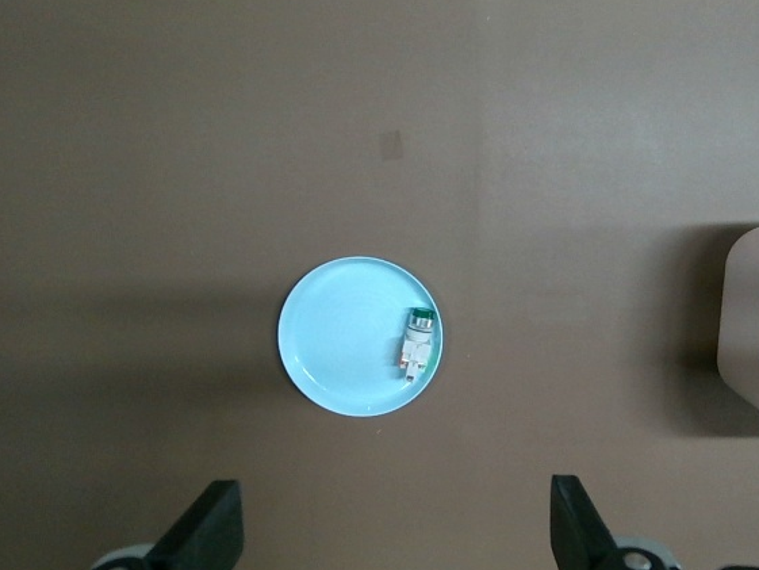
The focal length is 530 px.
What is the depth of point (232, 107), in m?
0.562
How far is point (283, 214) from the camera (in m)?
0.581
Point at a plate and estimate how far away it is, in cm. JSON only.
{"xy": [361, 335], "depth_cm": 60.2}
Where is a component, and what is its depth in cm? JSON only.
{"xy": [418, 345], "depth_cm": 57.2}
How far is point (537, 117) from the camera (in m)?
0.570
